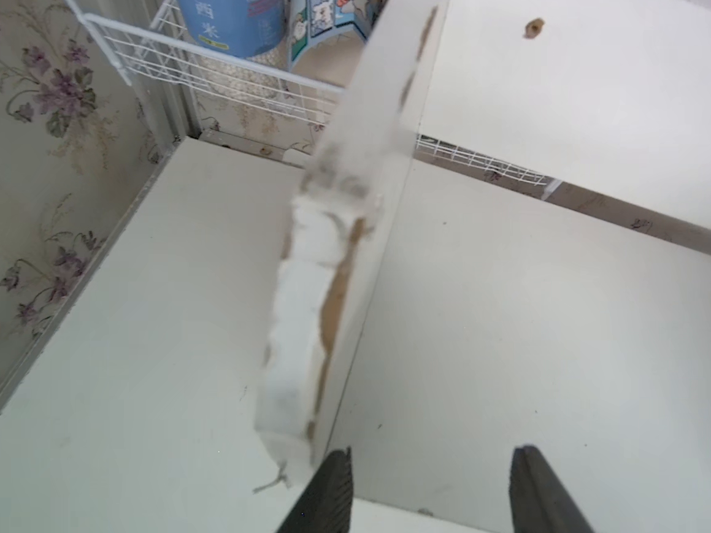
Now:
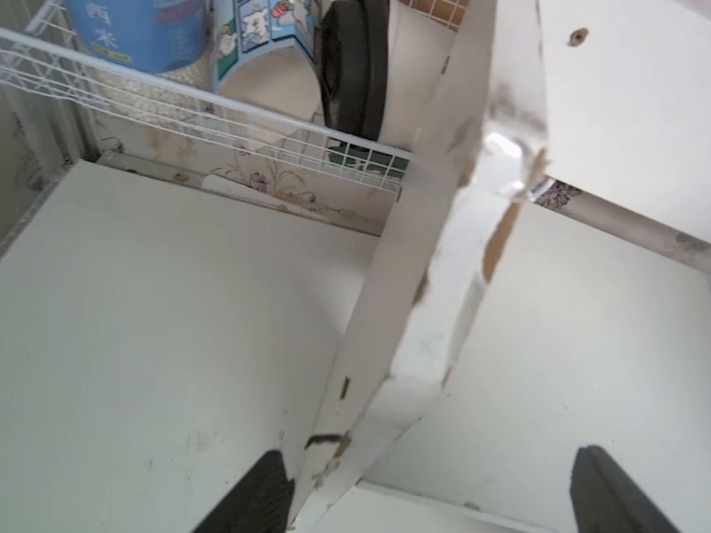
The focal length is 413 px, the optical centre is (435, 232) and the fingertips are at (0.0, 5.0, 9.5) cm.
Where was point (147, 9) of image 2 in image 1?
[241, 3]
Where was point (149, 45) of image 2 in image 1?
[242, 34]
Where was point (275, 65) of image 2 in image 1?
[337, 47]
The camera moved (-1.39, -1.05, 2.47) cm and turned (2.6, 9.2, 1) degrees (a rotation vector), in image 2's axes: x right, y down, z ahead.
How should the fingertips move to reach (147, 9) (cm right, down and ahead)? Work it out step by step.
Match in image 1: (241, 3)
Lens distortion: small
Without the rotation = (241, 3) rotated by (-2.6, -9.2, -1) degrees = (155, 11)
Shift in x = 155 - 147 = 8 px, too small to triangulate
Estimated depth ≈ 18.1 cm
Right of the camera ≈ -12.7 cm
Down from the camera ≈ -9.2 cm
From the fingertips = (right, down, depth) - fingertips = (-12.7, -9.2, 18.1) - (0.0, 5.0, 9.5) = (-12.7, -14.2, 8.6) cm
Would closing now pinch that exact spot? no
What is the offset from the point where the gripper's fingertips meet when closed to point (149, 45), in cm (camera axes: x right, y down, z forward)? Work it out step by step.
Match in image 1: (242, 34)
Lens distortion: small
Without the rotation = (242, 34) rotated by (-2.6, -9.2, -1) degrees = (156, 43)
Shift in x = 156 - 149 = 7 px, too small to triangulate
Estimated depth ≈ 19.4 cm
Right of the camera ≈ -13.4 cm
Down from the camera ≈ -8.2 cm
From the fingertips = (right, down, depth) - fingertips = (-13.4, -8.2, 19.4) - (0.0, 5.0, 9.5) = (-13.4, -13.2, 9.9) cm
Would closing now pinch that exact spot? no
